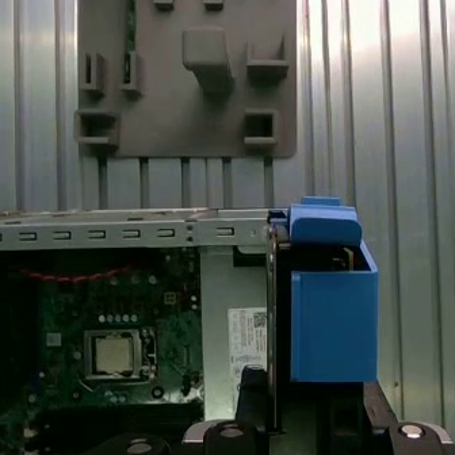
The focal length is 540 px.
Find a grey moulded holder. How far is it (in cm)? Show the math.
Pixel: (184, 98)
Edge pixels: (79, 43), (297, 43)
Size in the image = 297 - 79 = 218 px
Actual size: about 20.9 cm
Depth = focal length * actual size / size in the image = 540 * 20.9 / 218 = 51.8 cm
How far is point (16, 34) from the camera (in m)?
0.514
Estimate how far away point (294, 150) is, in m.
0.516
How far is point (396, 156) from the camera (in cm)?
52.4
